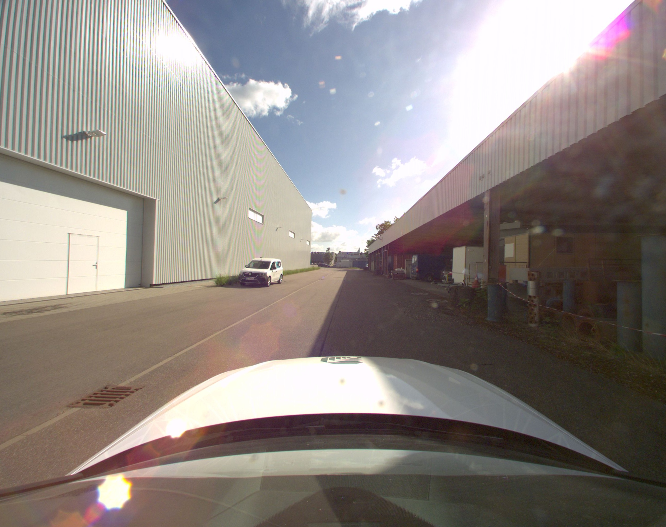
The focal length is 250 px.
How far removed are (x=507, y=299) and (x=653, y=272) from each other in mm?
3820

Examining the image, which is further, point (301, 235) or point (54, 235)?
point (301, 235)

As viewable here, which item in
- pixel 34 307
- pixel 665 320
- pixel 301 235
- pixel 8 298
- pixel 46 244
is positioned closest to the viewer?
pixel 665 320

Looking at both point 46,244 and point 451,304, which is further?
point 46,244

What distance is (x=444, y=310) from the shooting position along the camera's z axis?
791cm

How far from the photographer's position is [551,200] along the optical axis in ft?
44.1

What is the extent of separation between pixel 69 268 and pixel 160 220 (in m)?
4.35

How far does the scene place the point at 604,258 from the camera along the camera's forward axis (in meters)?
6.55

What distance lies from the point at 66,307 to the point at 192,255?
8.42 m

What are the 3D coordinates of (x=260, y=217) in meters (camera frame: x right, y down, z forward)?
(-8.50, -4.81, 27.52)

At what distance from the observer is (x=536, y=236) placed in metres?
9.00

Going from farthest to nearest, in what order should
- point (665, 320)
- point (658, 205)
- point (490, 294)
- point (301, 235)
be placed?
point (301, 235) → point (658, 205) → point (490, 294) → point (665, 320)

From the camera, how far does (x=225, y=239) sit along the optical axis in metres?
19.8

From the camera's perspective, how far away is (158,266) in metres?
12.9

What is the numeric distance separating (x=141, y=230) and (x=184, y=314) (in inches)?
317

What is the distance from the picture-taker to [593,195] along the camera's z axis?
478 inches

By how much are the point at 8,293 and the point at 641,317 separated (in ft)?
51.0

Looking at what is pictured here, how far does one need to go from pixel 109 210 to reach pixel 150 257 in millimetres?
2641

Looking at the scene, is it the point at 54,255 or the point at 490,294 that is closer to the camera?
the point at 490,294

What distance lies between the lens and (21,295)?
802 centimetres

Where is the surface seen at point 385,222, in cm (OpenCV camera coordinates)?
(1342, -1117, 7074)

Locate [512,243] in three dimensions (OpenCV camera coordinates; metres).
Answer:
(6.99, -0.71, 9.98)

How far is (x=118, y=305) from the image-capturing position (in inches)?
316
